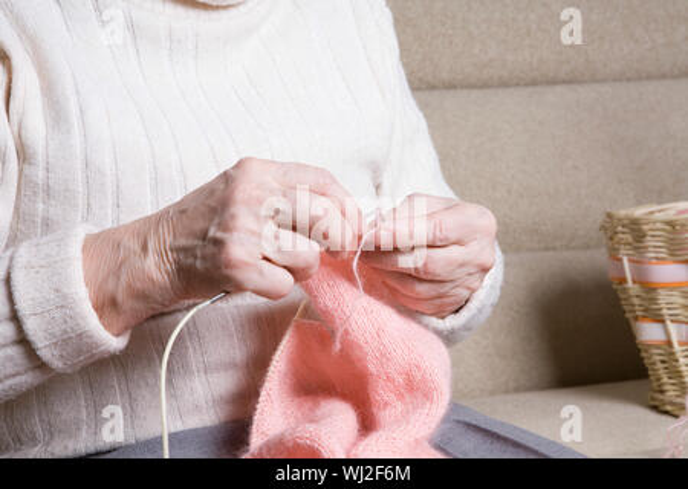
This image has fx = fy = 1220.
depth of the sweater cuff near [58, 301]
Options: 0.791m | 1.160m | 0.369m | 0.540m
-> 0.791m
